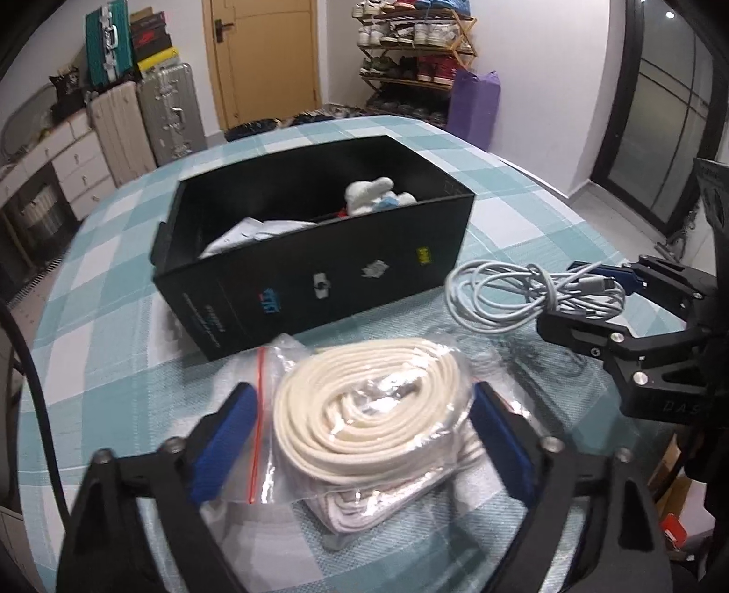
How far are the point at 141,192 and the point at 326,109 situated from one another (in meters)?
2.362

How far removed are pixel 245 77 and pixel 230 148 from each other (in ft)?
6.545

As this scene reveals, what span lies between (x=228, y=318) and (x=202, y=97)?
2.343m

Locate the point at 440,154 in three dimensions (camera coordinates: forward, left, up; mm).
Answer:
(386, -115, 216)

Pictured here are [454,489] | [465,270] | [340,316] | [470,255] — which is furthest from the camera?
[470,255]

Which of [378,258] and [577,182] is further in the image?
[577,182]

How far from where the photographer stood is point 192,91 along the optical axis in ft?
3.698

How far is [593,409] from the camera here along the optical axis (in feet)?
0.439

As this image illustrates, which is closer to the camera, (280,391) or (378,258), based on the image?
(280,391)

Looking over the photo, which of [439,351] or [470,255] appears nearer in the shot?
[439,351]

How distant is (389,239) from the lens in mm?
151

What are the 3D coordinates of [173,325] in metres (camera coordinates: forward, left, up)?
(0.176, 0.140, -0.020)

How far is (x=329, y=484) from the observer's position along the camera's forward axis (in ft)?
0.288

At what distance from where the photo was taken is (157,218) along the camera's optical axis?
27.9cm

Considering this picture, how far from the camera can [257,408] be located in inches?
4.24

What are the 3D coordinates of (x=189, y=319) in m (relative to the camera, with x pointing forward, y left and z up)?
(0.129, 0.091, -0.011)

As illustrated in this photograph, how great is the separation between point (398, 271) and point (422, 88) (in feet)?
5.628

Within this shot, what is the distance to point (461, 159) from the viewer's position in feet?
1.233

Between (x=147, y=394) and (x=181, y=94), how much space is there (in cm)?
180.8

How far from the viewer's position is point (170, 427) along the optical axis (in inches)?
5.01

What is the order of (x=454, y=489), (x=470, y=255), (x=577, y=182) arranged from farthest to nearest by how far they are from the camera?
1. (x=577, y=182)
2. (x=470, y=255)
3. (x=454, y=489)

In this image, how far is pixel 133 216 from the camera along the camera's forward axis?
291 mm

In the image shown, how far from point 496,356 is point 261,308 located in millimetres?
143
